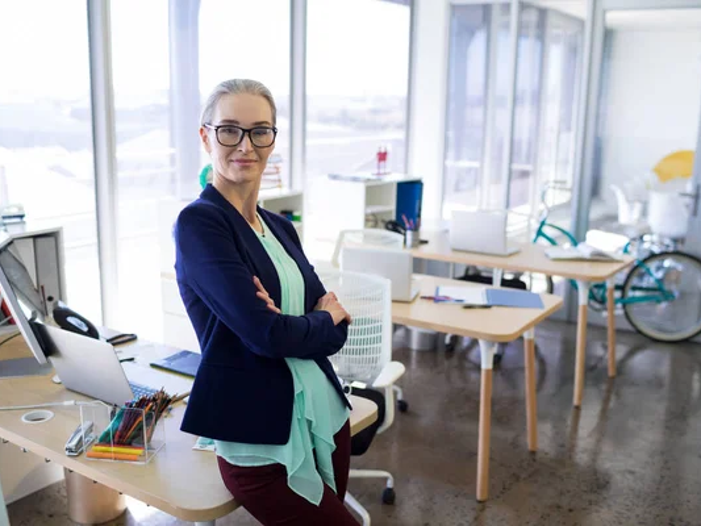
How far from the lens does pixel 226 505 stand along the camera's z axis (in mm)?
1722

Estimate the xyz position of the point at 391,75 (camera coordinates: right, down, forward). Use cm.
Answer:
(35, -161, 644)

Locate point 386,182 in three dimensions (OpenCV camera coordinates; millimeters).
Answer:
(262, -596, 5518)

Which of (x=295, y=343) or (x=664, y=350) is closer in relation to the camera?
(x=295, y=343)

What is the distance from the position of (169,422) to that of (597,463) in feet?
7.74

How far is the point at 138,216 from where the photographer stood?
175 inches

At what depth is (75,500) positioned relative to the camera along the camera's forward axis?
2976 mm

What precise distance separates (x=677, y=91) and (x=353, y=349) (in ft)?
12.4

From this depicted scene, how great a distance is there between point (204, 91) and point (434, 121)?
8.33 ft

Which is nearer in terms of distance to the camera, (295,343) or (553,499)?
(295,343)

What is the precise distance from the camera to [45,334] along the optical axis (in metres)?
2.24

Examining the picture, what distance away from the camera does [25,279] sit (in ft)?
8.05

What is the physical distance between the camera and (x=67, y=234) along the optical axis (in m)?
4.12

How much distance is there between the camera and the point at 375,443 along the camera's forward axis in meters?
3.81

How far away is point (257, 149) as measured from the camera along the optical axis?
5.72ft

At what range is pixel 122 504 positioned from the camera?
3.08 meters

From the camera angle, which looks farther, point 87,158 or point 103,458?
point 87,158

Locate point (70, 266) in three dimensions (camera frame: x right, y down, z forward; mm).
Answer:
(-1566, 18, 4171)

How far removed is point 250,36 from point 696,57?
3.21m

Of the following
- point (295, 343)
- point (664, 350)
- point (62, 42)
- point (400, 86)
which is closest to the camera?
point (295, 343)

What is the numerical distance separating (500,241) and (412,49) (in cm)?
263

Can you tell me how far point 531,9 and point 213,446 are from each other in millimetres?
5155

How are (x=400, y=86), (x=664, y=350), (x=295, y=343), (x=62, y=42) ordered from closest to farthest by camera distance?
(x=295, y=343)
(x=62, y=42)
(x=664, y=350)
(x=400, y=86)
